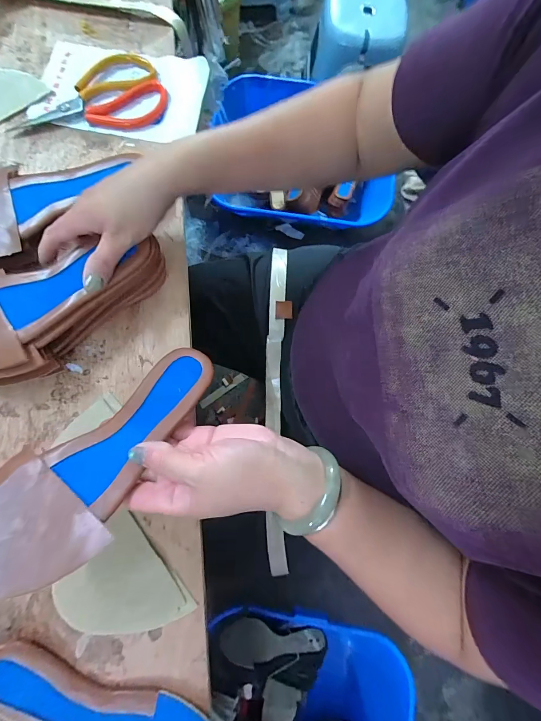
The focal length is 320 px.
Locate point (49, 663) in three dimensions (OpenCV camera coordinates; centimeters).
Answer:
(-19.1, 25.8, 27.9)

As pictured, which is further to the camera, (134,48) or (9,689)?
(134,48)

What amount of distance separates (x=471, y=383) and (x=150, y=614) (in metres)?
0.327

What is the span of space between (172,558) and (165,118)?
0.496 m

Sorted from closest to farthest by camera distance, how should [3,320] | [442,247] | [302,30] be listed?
[442,247] → [3,320] → [302,30]

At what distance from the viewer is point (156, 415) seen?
27.0 cm

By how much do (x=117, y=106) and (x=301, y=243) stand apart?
83.4 cm

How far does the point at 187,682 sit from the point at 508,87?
0.490 metres

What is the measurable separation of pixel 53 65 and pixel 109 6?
0.118 metres

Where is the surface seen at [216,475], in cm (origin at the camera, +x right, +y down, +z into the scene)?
(-3.9, 7.9, 22.6)

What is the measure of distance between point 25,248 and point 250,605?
884 mm

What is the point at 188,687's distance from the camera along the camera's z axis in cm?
29.2

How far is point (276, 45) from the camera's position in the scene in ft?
4.005

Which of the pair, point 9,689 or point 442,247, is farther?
point 9,689

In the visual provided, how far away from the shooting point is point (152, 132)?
1.207 feet

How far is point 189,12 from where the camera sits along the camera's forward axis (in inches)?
19.80

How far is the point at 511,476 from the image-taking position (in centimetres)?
16.6

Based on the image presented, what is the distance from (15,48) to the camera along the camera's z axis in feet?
1.213

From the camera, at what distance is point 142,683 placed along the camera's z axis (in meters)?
0.290

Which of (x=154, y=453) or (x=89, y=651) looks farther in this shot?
(x=89, y=651)

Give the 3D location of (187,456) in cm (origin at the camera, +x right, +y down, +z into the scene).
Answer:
(-6.2, 6.8, 23.2)

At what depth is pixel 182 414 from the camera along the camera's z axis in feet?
0.901

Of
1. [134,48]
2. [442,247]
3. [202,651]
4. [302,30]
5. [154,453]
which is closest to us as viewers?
[442,247]
